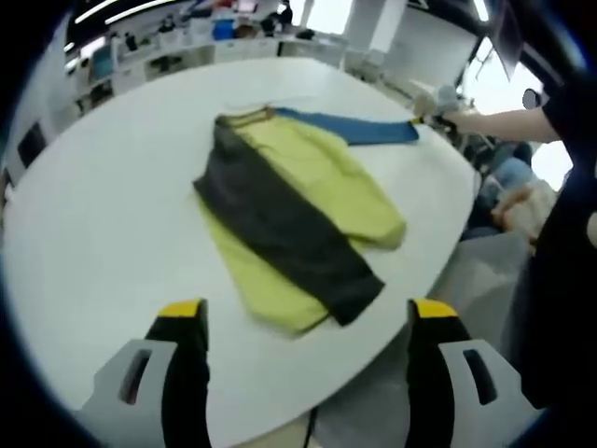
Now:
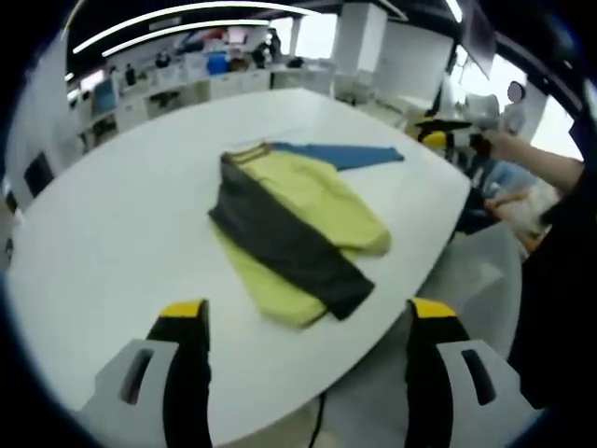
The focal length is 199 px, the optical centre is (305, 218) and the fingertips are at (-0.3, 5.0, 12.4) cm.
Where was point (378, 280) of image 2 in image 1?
[388, 278]
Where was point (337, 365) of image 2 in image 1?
[337, 374]
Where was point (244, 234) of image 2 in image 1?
[235, 211]
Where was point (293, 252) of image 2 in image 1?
[292, 239]
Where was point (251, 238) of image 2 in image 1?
[243, 217]
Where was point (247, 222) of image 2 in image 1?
[240, 196]
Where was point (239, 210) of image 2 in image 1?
[231, 181]
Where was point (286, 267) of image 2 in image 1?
[283, 257]
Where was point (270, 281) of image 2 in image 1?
[264, 275]
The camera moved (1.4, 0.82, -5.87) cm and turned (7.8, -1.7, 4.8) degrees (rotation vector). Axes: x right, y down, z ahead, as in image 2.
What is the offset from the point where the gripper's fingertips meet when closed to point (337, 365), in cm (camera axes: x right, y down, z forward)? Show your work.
In image 1: (337, 374)
Lens distortion: too large to triangulate
Depth by eye: about 20.5 cm
Right of the camera: about 4.1 cm
Down from the camera: about 19.2 cm
Offset = (right, down, depth) - fingertips = (4.1, 19.2, 20.5) - (-0.3, 5.0, 12.4) = (4.4, 14.2, 8.1) cm
Between the fingers? no
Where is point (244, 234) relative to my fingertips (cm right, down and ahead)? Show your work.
In image 1: (235, 211)
Lens distortion: small
Without the rotation = (235, 211) rotated by (-7.8, 1.7, -4.8) degrees = (242, 244)
Parallax in y = 244 - 234 = 10 px
Pixels from centre = 244 - 218 = 26 px
Depth = (focal length * move down - pixels from centre * move ahead) / parallax = (199 * 0.82 - 26 * (-5.87)) / 10 = (163.18 - (-152.62)) / 10 = 315.8 / 10 = 31.6 cm
Right of the camera: about -10.0 cm
Down from the camera: about 2.7 cm
Offset = (right, down, depth) - fingertips = (-10.0, 2.7, 31.6) - (-0.3, 5.0, 12.4) = (-9.7, -2.3, 19.2) cm
Between the fingers? no
